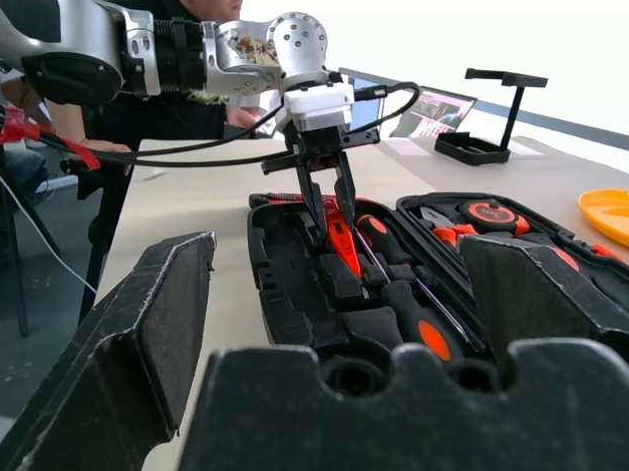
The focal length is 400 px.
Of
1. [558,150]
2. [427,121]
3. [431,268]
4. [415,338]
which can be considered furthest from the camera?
[427,121]

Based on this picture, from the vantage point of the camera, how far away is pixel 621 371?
49 mm

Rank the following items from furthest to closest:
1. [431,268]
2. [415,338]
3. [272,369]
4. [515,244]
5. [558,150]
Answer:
1. [558,150]
2. [431,268]
3. [415,338]
4. [515,244]
5. [272,369]

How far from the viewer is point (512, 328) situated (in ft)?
0.259

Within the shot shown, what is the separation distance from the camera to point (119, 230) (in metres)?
0.371

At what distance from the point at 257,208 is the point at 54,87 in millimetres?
178

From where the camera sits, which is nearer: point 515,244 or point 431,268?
point 515,244

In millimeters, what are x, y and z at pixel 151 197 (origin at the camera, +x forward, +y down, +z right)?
(444, -43, -183)

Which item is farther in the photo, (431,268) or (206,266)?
(431,268)

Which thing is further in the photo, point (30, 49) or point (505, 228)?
point (505, 228)

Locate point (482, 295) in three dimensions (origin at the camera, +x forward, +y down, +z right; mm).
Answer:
(93, 14, 40)

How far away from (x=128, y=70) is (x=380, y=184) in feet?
1.100

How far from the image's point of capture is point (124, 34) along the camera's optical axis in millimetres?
300

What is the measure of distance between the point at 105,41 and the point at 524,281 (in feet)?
1.072

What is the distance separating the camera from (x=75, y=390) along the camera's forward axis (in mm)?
55

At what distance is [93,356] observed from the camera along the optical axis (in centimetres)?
5.6

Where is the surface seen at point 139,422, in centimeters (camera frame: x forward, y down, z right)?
(6.3, 3.0, -2.8)

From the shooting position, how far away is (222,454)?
0.041 m

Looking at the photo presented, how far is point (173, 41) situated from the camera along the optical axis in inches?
12.41

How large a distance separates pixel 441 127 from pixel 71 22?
2.941ft

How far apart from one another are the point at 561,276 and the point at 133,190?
46.7 centimetres

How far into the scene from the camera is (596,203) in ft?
1.657

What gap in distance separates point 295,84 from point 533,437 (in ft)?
1.058
